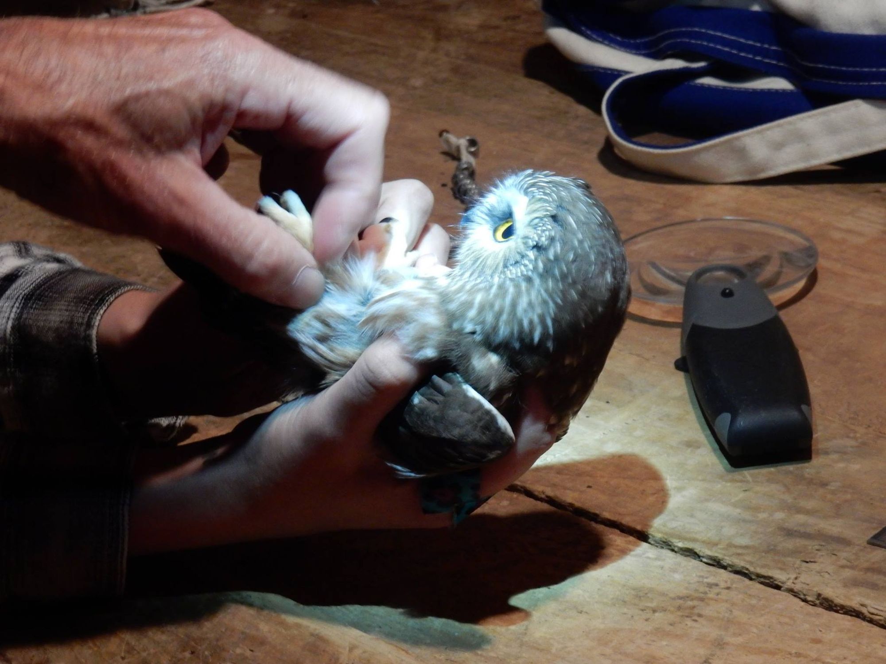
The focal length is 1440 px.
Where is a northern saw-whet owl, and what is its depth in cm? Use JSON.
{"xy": [470, 318], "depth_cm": 51.1}
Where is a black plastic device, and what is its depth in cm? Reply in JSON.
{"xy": [743, 365], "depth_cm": 63.9}
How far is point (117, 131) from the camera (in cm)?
52.1
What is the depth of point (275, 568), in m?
0.603
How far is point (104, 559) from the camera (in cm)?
58.4
